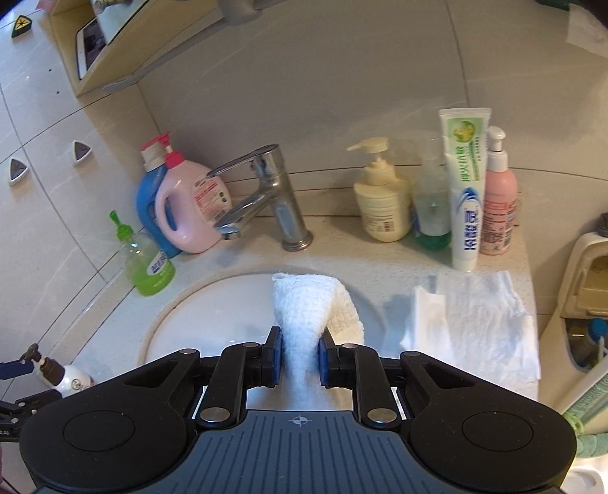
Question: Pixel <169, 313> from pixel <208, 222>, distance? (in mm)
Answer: distance from pixel <169, 313> to pixel <208, 222> is roughly 184mm

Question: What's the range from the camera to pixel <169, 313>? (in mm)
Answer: From where the picture was taken, pixel <169, 313> is about 447mm away.

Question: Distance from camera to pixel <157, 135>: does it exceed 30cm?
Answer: Yes

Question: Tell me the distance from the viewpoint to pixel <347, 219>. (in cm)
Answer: The range from the camera to pixel <347, 219> is 47cm.

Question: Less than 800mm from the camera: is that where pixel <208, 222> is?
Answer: Yes

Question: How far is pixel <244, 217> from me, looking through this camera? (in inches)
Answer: The camera is separated from pixel <244, 217> by 13in.

